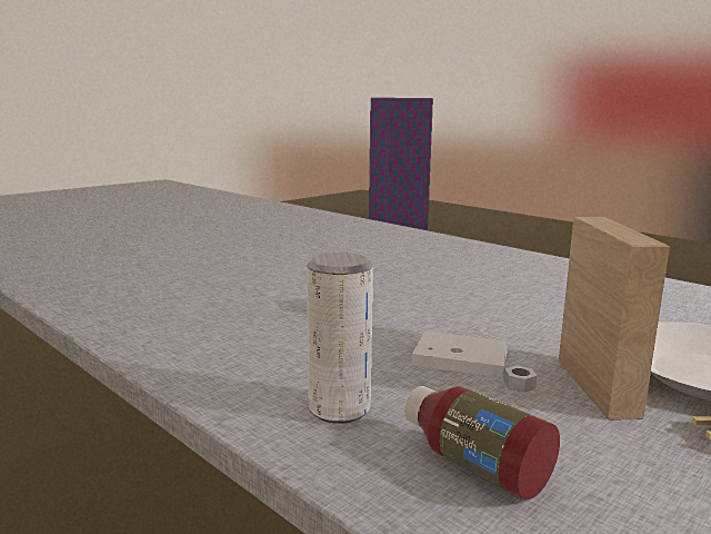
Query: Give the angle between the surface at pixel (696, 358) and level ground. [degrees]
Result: 1 deg
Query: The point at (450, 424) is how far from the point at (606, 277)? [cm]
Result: 19.7cm
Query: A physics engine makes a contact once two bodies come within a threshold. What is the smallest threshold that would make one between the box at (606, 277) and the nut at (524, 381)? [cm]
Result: 4.2cm
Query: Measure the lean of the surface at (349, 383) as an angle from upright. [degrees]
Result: 0 deg
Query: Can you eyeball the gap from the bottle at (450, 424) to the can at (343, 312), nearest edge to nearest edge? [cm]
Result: 4.4cm
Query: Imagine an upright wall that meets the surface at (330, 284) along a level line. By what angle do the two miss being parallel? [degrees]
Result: 0 deg
